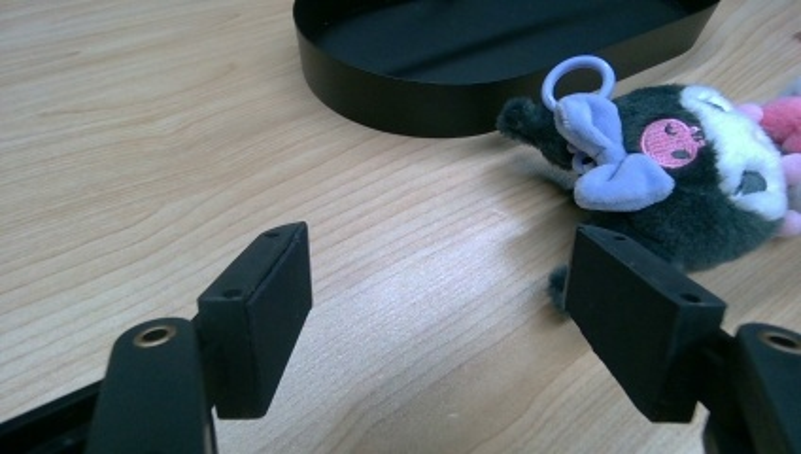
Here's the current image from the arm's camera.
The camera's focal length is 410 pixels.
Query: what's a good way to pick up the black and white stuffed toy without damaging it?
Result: close the jaws gently around its soft body rather than tugging on the bow or ring.
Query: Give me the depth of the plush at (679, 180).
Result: 13.2 centimeters
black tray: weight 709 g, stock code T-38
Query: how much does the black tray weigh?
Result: the black tray weighs 709 g.
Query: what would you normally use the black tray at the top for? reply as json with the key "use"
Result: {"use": "holding or organizing small items"}
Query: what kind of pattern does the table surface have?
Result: light wood grain
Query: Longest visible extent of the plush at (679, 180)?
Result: 9.7 centimeters
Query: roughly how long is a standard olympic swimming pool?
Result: an olympic swimming pool is 50 metres long.
